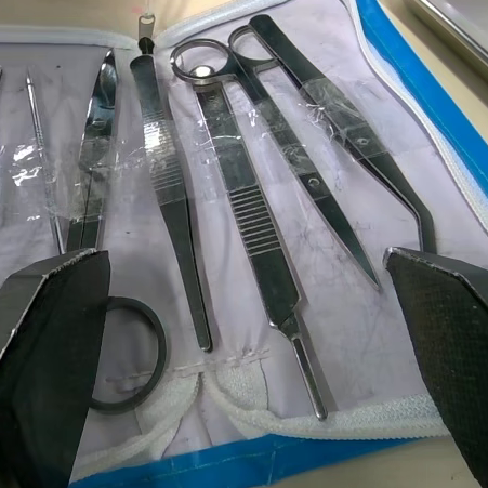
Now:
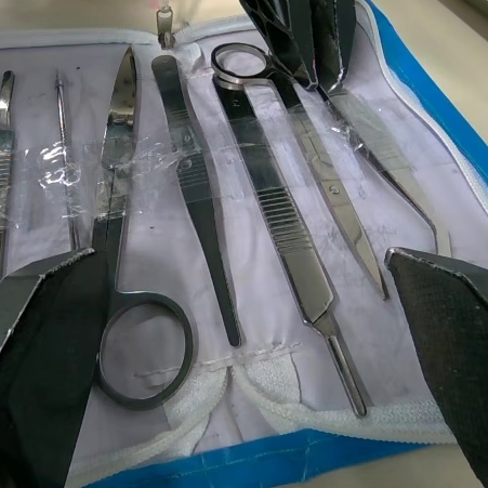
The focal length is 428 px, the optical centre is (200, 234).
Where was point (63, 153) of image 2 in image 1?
[39, 150]
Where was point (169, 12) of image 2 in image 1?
[151, 18]
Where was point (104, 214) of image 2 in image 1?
[80, 217]
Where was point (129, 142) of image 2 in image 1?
[107, 145]
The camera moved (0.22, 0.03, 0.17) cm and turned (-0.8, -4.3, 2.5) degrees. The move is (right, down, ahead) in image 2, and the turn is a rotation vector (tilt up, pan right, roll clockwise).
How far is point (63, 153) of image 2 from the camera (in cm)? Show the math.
Same point in image 1: (39, 150)
Lens distortion: small
Without the rotation = (39, 150) rotated by (0.8, 4.3, -2.5) degrees = (71, 152)
Disparity in x = 71 - 63 = 8 px, too small to triangulate
Estimated depth ~ 12.6 cm
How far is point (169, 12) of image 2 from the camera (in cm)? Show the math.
Same point in image 1: (151, 18)
Lens distortion: small
Without the rotation = (151, 18) rotated by (0.8, 4.3, -2.5) degrees = (174, 14)
Disparity in x = 174 - 169 = 5 px, too small to triangulate
Estimated depth ~ 17.1 cm
